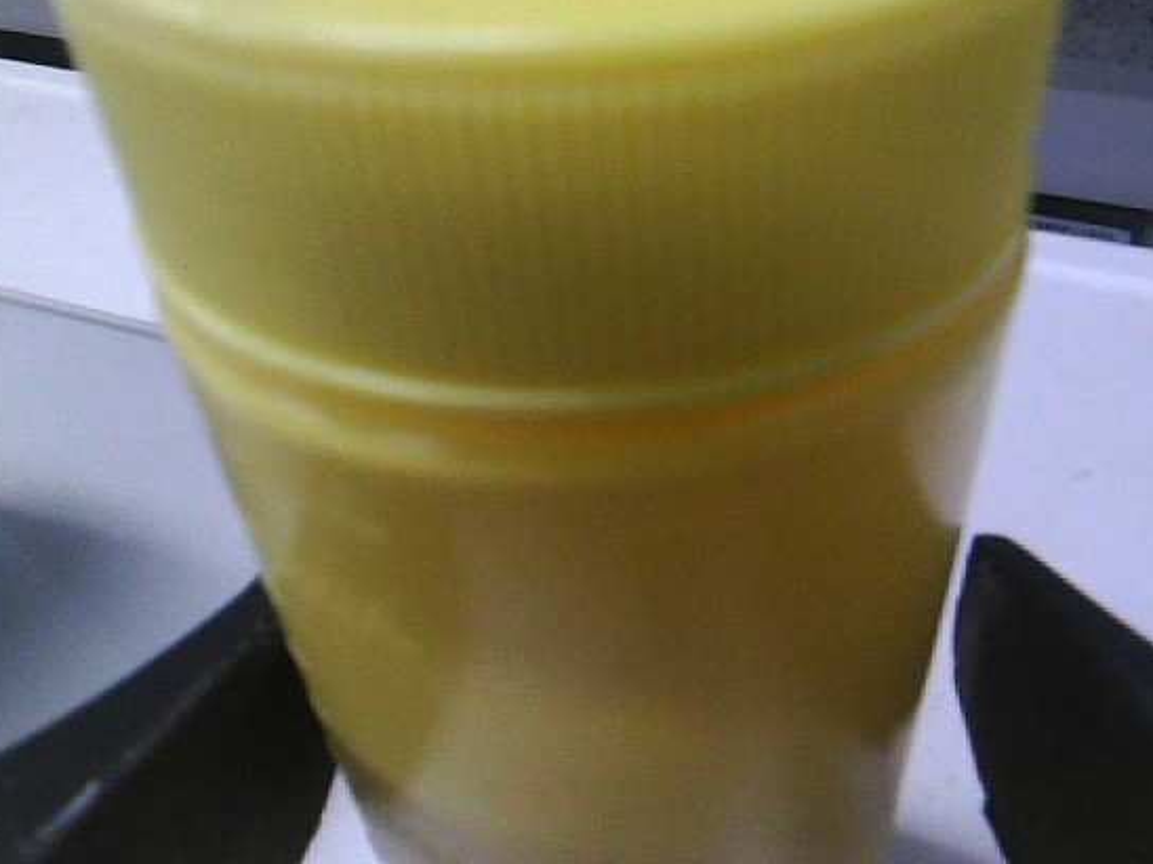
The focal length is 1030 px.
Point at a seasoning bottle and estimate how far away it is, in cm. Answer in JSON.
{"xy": [598, 276], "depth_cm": 6.6}
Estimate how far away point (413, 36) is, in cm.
6.6
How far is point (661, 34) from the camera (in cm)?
6.6
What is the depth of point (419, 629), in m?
0.076
